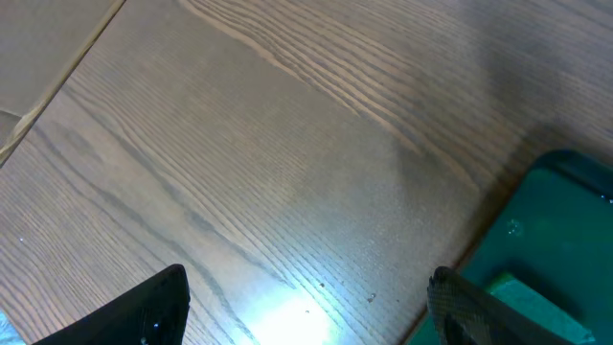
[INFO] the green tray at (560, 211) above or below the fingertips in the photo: above
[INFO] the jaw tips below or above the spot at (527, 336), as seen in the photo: above
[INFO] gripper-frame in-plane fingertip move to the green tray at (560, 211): 8.7 inches to the right, 3.0 inches down
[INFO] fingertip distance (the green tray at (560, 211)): 11.0 inches
